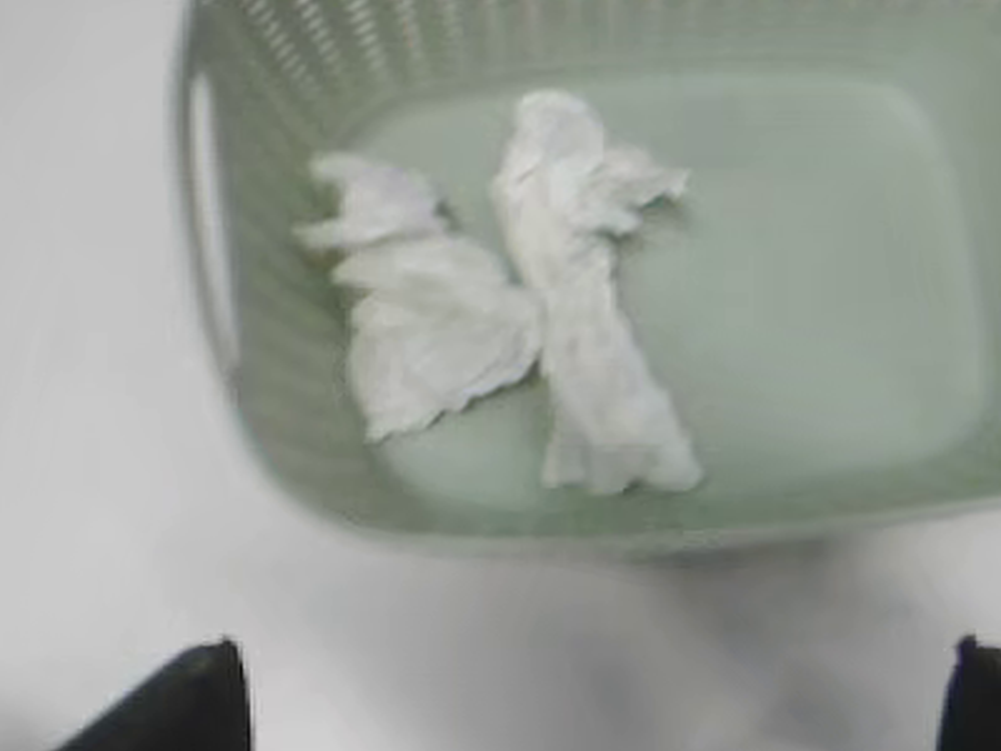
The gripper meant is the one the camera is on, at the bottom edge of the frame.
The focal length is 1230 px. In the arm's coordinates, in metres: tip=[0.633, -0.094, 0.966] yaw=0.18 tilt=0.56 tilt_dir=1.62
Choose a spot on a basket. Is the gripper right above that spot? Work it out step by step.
Basket: pixel (927, 296)
Going straight down, the gripper lands at: (512, 676)
Gap right in the picture: about 0.120 m
Gap up in the picture: about 0.108 m
Picture right, in the arm's axes = (cos(yaw), sin(yaw)) = (cos(0.18), sin(0.18)) = (0.984, 0.179)
Picture up, in the arm's axes = (-sin(yaw), cos(yaw)) = (-0.179, 0.984)
Move = gap right * picture right + gap up * picture up = 0.120 * (0.984, 0.179) + 0.108 * (-0.179, 0.984) = (0.099, 0.128) m
Goal = tip + move = (0.633, -0.094) + (0.099, 0.128) = (0.732, 0.034) m
Length of the move = sqrt(0.099^2 + 0.128^2) = 0.162 m
Lined up (within 0.02 m)? 0.162 >= 0.02, so no
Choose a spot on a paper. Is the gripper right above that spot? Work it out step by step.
Paper: pixel (571, 191)
Going straight down, the gripper lands at: (512, 676)
Gap right in the picture: about 0.015 m
Gap up in the picture: about 0.135 m
Picture right, in the arm's axes = (cos(yaw), sin(yaw)) = (cos(0.18), sin(0.18)) = (0.984, 0.179)
Picture up, in the arm's axes = (-sin(yaw), cos(yaw)) = (-0.179, 0.984)
Move = gap right * picture right + gap up * picture up = 0.015 * (0.984, 0.179) + 0.135 * (-0.179, 0.984) = (-0.009, 0.136) m
Goal = tip + move = (0.633, -0.094) + (-0.009, 0.136) = (0.624, 0.042) m
Length of the move = sqrt((-0.009)^2 + 0.136^2) = 0.136 m
Lined up (within 0.02 m)? 0.136 >= 0.02, so no
